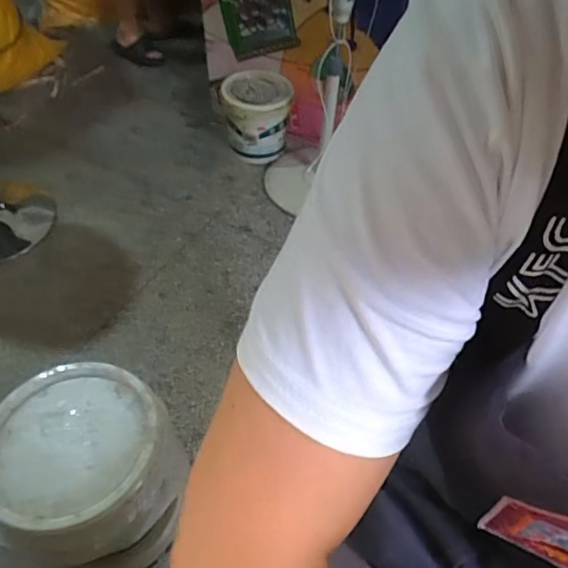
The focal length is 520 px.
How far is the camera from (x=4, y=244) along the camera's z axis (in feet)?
5.387

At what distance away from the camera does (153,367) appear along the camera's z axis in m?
1.310

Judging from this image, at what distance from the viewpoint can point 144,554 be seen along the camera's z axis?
0.846 m

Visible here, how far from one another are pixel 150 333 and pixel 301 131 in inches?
38.65

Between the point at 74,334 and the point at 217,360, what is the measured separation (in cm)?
42.8

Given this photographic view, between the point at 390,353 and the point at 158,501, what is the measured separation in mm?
667

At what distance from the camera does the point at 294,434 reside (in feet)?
0.680

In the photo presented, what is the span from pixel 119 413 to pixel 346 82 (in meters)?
1.199

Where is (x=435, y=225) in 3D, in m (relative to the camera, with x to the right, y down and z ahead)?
(0.051, -0.019, 0.173)

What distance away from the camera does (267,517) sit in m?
0.207

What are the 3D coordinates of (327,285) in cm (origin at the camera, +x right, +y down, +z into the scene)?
(1.6, 0.0, 18.9)

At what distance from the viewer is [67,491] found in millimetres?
681

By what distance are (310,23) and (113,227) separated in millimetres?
933

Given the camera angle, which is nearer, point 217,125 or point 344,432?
point 344,432

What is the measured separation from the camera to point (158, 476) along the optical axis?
72.3 cm

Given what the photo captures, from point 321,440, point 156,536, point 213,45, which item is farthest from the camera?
point 213,45

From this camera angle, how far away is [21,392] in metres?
0.764

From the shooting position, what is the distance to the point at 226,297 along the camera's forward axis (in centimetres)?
147.4

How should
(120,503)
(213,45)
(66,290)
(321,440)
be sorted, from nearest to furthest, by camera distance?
1. (321,440)
2. (120,503)
3. (66,290)
4. (213,45)

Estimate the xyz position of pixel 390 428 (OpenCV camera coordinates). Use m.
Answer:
(0.043, 0.059, 0.210)

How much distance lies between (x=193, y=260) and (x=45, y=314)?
0.441 meters

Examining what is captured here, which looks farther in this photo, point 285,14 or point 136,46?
point 136,46

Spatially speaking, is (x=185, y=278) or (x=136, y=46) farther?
(x=136, y=46)
